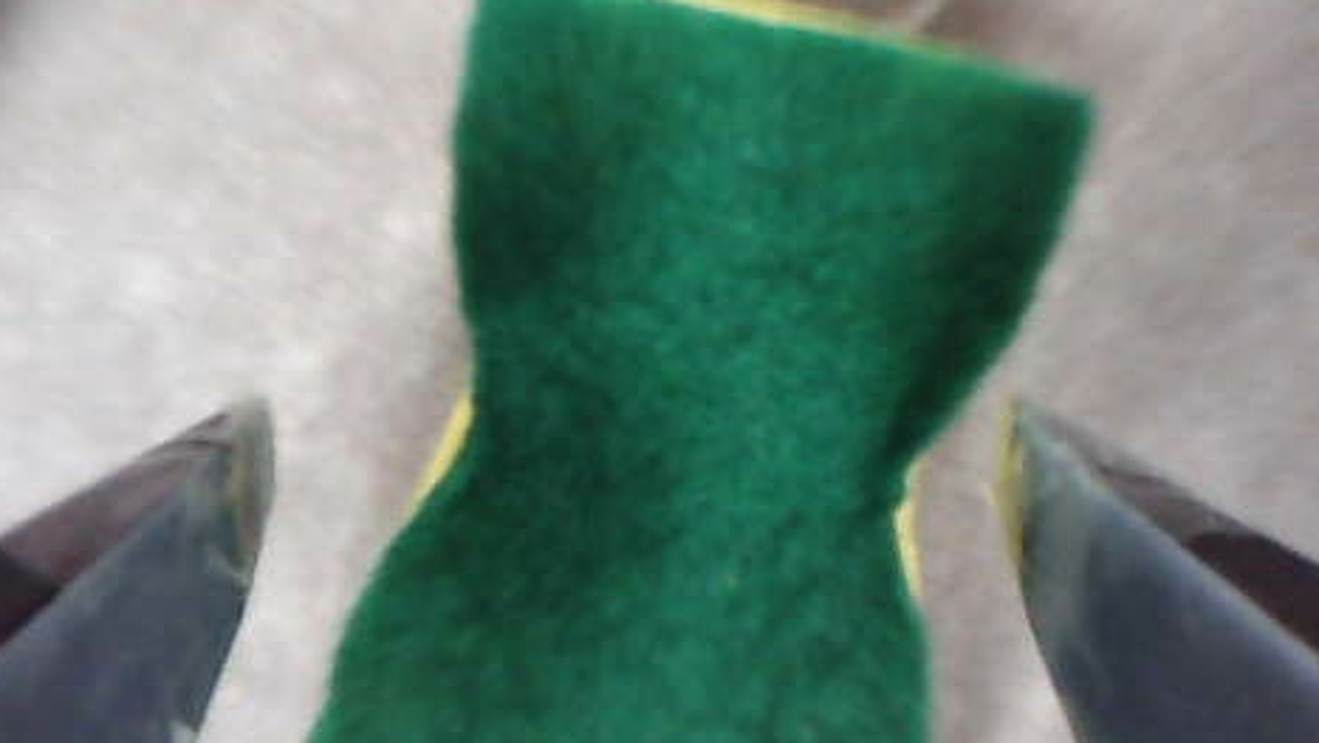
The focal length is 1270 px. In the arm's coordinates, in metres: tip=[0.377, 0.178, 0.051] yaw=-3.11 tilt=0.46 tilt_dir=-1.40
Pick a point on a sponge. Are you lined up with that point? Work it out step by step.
Sponge: pixel (713, 470)
Going straight down, the gripper lands at: (637, 431)
Error right in the picture ≈ 0.008 m
Error up in the picture ≈ -0.003 m
Picture right, in the arm's axes = (cos(yaw), sin(yaw)) = (cos(-3.11), sin(-3.11)) = (-1.000, -0.032)
Picture up, in the arm's axes = (-sin(yaw), cos(yaw)) = (0.032, -1.000)
Move = error right × picture right + error up × picture up = 0.008 × (-1.000, -0.032) + (-0.003) × (0.032, -1.000) = (-0.008, 0.003) m
Goal = tip + move = (0.377, 0.178) + (-0.008, 0.003) = (0.369, 0.181) m
Distance to move = √((-0.008)² + 0.003²) = 0.009 m
Lined up (within 0.02 m)? 0.009 < 0.02, so yes
